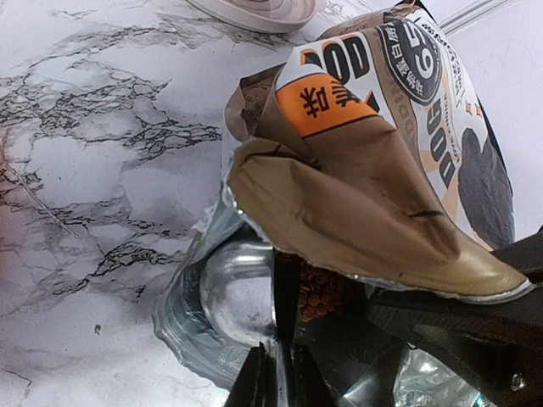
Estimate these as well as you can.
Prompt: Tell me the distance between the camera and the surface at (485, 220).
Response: 18.7 cm

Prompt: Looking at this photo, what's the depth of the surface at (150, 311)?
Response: 13.9 cm

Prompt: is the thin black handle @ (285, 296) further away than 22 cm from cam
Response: no

